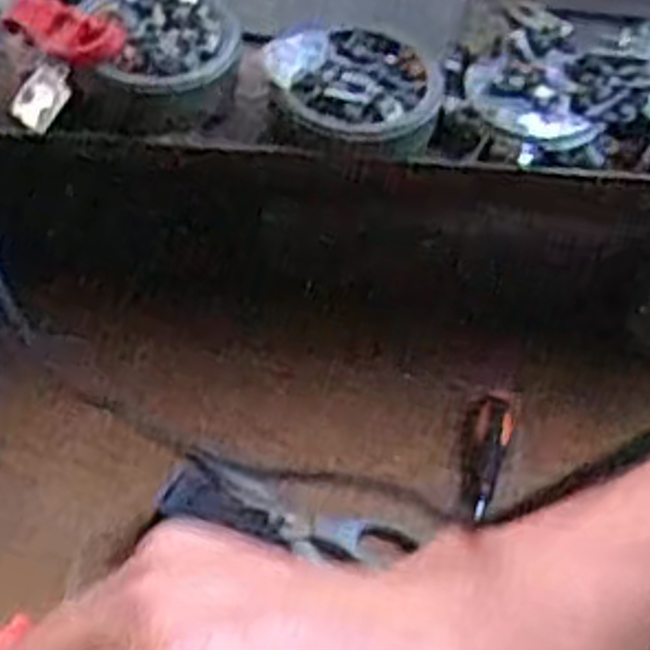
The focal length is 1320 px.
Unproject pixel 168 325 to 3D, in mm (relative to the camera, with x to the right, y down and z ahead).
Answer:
(-107, 0, 900)

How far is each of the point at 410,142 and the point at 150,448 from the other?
0.30 meters

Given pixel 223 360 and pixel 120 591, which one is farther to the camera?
pixel 223 360

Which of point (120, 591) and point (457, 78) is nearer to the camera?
point (120, 591)

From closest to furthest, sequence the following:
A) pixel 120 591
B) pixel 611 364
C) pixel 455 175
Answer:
pixel 120 591 → pixel 455 175 → pixel 611 364

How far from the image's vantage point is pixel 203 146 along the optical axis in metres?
0.81

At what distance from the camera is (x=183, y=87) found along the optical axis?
78.9 centimetres

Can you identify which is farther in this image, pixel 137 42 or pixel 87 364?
pixel 87 364

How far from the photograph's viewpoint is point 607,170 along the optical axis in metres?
0.80

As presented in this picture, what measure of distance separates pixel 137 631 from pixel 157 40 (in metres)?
0.56

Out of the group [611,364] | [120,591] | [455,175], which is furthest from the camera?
[611,364]

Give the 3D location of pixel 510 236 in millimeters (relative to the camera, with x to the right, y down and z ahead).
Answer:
(117, -56, 835)

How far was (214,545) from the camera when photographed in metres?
0.35

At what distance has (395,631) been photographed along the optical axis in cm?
33.4

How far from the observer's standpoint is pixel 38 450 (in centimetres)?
90.4

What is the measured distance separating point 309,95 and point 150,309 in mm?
193

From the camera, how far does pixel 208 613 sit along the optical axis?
312mm

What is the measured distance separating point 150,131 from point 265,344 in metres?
0.18

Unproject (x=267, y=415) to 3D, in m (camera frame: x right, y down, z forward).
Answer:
(-0.040, 0.063, 0.929)

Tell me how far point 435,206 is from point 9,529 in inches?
13.87

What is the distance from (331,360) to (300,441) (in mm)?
68

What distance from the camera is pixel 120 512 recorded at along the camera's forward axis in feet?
2.99

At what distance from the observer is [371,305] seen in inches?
34.79
